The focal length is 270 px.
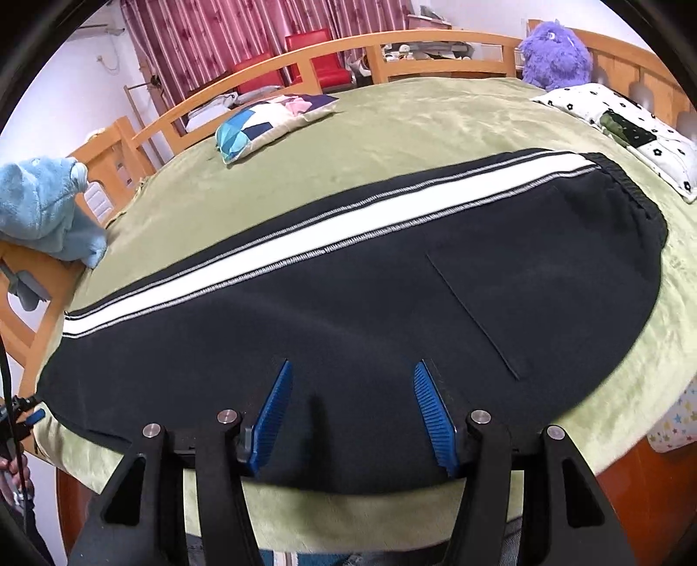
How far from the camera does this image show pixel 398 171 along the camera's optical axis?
0.36 meters

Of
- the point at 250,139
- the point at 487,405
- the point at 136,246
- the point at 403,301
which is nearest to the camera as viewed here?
the point at 487,405

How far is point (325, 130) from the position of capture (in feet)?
1.87

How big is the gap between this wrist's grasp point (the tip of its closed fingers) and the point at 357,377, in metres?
0.04

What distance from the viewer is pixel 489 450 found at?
59mm

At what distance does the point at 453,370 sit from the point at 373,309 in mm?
74

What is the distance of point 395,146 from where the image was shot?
420mm

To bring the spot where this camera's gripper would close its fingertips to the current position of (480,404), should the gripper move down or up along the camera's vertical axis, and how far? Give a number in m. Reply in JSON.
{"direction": "down", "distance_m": 0.025}

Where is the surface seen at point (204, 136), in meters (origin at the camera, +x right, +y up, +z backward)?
(-0.663, 0.710, -0.900)

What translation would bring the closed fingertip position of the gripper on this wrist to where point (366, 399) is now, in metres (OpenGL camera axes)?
(0.007, -0.026, -0.028)

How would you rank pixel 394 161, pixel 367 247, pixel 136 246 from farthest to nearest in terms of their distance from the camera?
pixel 136 246 → pixel 394 161 → pixel 367 247

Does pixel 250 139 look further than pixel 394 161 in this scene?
Yes

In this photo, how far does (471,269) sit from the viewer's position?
197 millimetres

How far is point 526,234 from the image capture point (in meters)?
0.20

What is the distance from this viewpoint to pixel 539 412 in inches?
4.72

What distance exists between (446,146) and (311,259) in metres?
0.34

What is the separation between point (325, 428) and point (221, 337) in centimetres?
12.9

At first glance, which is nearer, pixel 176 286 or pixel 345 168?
pixel 176 286

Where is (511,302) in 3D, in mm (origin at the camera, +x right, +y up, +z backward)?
(111, -4, -167)

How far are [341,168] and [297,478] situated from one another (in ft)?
1.37

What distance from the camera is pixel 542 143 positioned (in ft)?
1.17

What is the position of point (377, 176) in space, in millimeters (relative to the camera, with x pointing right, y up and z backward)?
(34, 174, -359)

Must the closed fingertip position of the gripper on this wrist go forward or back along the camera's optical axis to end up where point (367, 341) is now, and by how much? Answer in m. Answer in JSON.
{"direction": "forward", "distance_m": 0.053}

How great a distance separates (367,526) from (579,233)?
29.6 cm

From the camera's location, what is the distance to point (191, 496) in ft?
0.47

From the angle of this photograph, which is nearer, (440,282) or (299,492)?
(299,492)

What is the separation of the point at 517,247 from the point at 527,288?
0.04 meters
